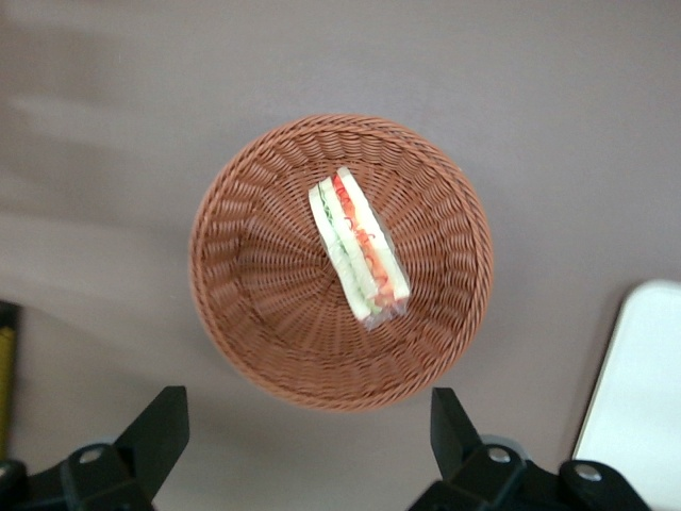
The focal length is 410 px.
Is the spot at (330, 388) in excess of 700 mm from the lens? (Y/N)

N

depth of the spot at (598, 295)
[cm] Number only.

45.2

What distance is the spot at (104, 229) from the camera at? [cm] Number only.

45.3

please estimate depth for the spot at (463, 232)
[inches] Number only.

15.7

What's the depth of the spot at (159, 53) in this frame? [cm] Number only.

41.8

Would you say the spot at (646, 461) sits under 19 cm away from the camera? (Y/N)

N

